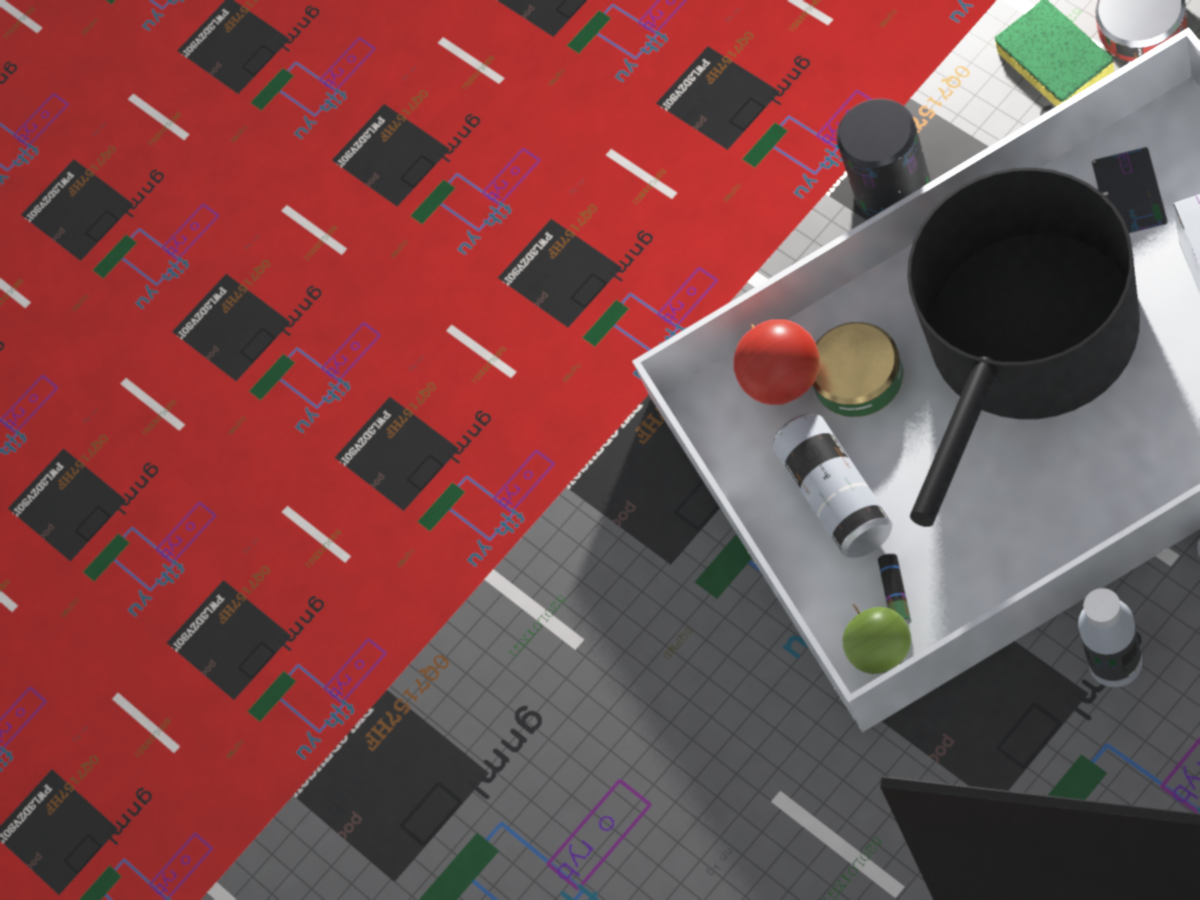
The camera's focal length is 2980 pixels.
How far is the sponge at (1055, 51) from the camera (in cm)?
293.9
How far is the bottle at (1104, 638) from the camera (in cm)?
242.8
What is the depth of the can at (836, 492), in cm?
272.8
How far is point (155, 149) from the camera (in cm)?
420.6
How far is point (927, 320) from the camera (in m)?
2.744
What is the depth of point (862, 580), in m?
2.675
